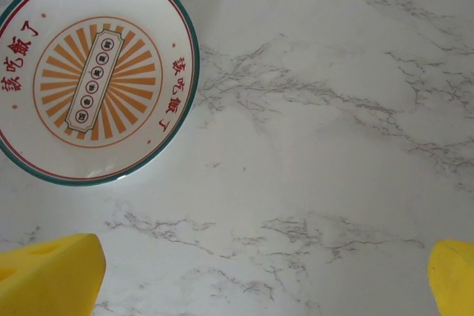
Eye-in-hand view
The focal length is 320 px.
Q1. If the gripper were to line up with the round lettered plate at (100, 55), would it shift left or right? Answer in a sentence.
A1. To center on the round lettered plate, the arm must translate left.

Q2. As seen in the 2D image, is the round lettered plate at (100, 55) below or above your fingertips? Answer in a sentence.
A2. The round lettered plate at (100, 55) appears above the fingertips in the 2D image.

